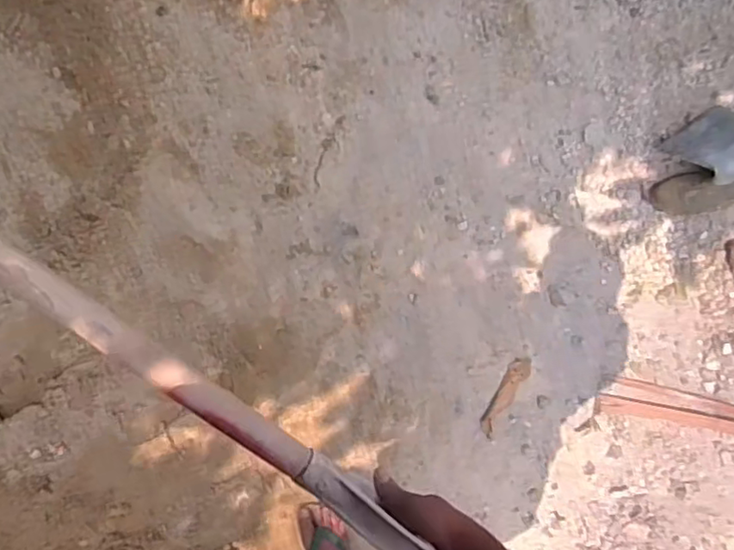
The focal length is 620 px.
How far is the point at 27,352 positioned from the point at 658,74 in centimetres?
170.7

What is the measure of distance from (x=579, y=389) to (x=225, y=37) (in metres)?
1.255

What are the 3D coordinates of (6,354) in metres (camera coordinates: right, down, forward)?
(-0.742, 0.163, 1.261)

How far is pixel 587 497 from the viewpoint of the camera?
150.5cm

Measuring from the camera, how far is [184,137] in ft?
4.873

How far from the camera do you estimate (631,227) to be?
1.630m

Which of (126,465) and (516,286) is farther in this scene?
(516,286)

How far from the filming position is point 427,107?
1692 millimetres

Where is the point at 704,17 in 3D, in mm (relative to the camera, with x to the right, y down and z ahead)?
(911, -695, 1726)

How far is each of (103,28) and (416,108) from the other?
803 millimetres

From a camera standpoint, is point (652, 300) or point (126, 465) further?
point (652, 300)

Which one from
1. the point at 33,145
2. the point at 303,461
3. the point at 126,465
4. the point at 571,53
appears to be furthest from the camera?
the point at 571,53

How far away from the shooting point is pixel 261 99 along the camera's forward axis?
5.233 ft

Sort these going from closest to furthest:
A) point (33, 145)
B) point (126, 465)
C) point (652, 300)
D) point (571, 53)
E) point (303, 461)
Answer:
point (303, 461) < point (126, 465) < point (33, 145) < point (652, 300) < point (571, 53)

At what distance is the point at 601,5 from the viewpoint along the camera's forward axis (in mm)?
1809

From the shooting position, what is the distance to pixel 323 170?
1601 millimetres

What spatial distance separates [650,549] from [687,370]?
0.440 meters

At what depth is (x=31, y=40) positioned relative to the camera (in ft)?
4.827

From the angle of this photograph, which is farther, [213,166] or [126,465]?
[213,166]

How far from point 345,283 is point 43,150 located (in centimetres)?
76.8

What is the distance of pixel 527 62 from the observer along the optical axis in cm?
176.5

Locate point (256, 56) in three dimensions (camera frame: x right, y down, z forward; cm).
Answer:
(-28.9, -57.2, 163.7)

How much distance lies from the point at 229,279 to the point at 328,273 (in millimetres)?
241
